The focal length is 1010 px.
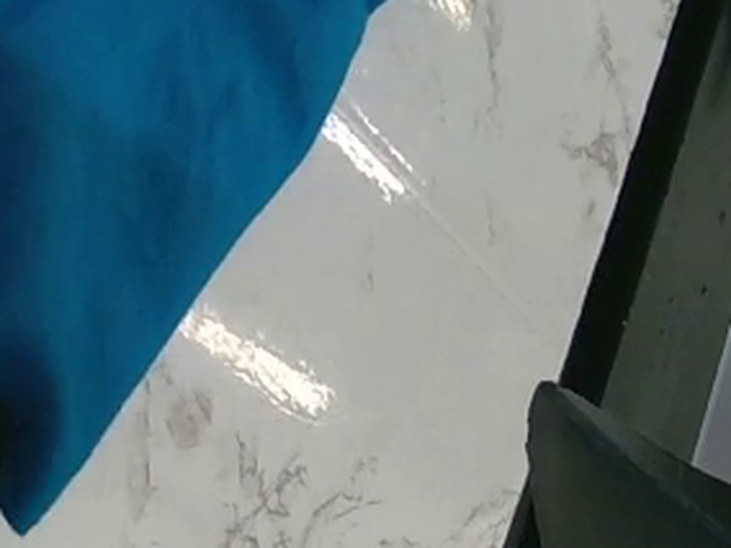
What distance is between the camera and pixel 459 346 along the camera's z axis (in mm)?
299

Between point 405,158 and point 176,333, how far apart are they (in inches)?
3.43

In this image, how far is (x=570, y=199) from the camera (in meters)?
0.348

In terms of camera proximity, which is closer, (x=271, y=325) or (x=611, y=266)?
(x=271, y=325)

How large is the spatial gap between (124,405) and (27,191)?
5.9 cm

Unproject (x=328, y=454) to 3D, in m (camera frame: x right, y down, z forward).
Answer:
(-0.010, 0.045, 0.253)

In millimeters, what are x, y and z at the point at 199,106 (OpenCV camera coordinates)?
(-30, -30, 182)

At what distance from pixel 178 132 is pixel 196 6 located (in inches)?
0.90

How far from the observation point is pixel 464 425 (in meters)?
0.309

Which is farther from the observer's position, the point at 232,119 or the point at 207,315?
the point at 207,315

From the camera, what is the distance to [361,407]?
26.2 cm

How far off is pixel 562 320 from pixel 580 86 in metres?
0.079

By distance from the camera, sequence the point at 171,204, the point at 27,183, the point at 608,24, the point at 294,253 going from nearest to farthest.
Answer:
1. the point at 27,183
2. the point at 171,204
3. the point at 294,253
4. the point at 608,24

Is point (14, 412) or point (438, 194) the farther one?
point (438, 194)

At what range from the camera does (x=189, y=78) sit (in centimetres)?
18.0

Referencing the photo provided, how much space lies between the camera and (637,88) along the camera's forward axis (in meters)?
0.380

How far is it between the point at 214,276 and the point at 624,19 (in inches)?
8.45

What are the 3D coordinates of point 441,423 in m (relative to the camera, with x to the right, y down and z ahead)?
(0.022, 0.043, 0.297)

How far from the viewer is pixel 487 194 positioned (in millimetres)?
301

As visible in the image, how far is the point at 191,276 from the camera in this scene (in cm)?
18.7

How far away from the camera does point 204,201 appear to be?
0.185 m

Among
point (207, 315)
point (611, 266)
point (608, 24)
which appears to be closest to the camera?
point (207, 315)

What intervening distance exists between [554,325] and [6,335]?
23.4 cm
